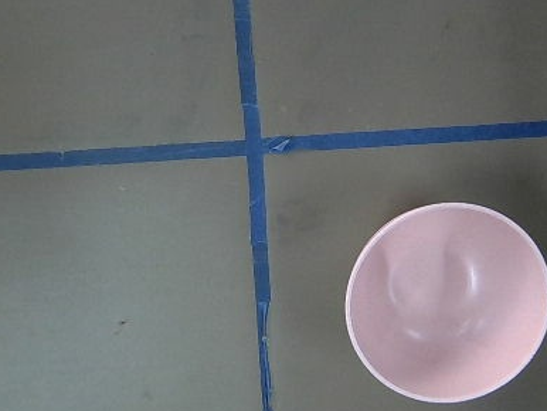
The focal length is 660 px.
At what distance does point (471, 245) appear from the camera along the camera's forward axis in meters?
0.40

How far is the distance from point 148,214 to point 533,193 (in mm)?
244

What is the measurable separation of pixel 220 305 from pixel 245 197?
0.07 metres

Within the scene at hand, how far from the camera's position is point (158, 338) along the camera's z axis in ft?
1.41

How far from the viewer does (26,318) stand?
42.8cm

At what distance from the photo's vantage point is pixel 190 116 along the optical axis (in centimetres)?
40.6

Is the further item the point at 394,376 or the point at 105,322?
the point at 105,322

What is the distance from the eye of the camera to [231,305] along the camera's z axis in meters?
0.42

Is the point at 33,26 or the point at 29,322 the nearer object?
the point at 33,26

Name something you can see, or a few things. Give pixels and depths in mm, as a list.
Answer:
- bowl [448, 301]: 418 mm

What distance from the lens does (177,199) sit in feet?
1.36

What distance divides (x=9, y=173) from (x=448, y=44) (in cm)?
27.9

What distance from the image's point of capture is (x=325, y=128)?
0.41 metres

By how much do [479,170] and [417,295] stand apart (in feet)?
0.29

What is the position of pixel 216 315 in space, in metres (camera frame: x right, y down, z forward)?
(-0.037, 0.071, 0.426)

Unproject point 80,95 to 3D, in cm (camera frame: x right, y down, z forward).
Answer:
(-11.6, -6.6, 40.5)

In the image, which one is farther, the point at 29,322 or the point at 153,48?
the point at 29,322

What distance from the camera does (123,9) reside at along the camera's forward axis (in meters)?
0.40
